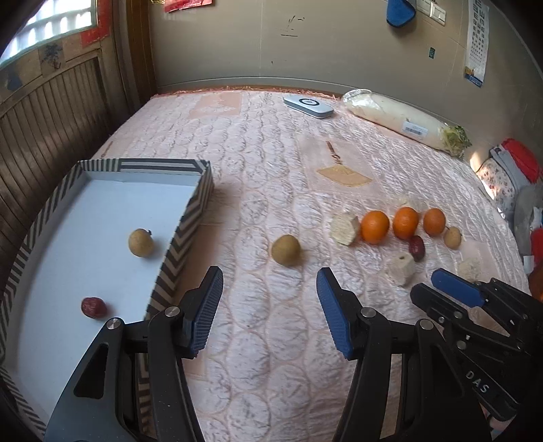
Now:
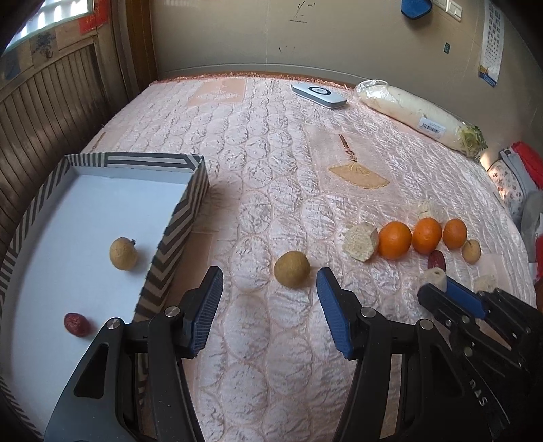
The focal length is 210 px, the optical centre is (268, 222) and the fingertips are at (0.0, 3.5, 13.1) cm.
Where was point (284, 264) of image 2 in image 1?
[279, 245]
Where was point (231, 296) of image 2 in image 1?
[235, 275]
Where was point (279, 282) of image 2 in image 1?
[275, 261]
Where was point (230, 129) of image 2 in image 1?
[229, 139]
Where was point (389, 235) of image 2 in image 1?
[369, 221]
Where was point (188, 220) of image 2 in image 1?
[198, 213]
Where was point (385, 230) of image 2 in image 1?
[365, 218]
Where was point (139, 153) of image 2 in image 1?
[151, 159]
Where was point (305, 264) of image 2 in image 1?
[297, 246]
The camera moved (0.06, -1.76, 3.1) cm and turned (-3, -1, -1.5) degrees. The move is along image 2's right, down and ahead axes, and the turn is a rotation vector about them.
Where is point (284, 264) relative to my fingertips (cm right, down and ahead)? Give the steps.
Match in image 1: (279, 245)
Lens distortion: small
Without the rotation = (279, 245) rotated by (3, 1, 1.5) degrees = (282, 234)
Parallax in y = 234 - 264 = -30 px
Pixels from centre = 234 - 222 = 12 px
Depth = (focal length * move down - pixels from centre * move ahead) / parallax = (210 * (-1.76) - 12 * 3.1) / (-30) = (-369.6 - 37.2) / (-30) = -406.8 / (-30) = 13.6 cm
Right of the camera = (x - centre x) * depth / focal length = (284 - 268) * 13.6 / 210 = 1.0 cm
Down from the camera = (y - centre y) * depth / focal length = (264 - 222) * 13.6 / 210 = 2.7 cm
From the fingertips = (right, down, depth) - fingertips = (1.0, 2.7, 13.6) - (0.0, 3.5, 13.1) = (1.0, -0.8, 0.5) cm
Between the fingers? maybe
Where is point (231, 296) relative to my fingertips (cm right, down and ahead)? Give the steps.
Match in image 1: (235, 275)
Lens distortion: too large to triangulate
Estimated depth ~ 13.5 cm
Right of the camera ~ -2.5 cm
Down from the camera ~ 5.1 cm
From the fingertips = (right, down, depth) - fingertips = (-2.5, 5.1, 13.5) - (0.0, 3.5, 13.1) = (-2.5, 1.6, 0.4) cm
Between the fingers? maybe
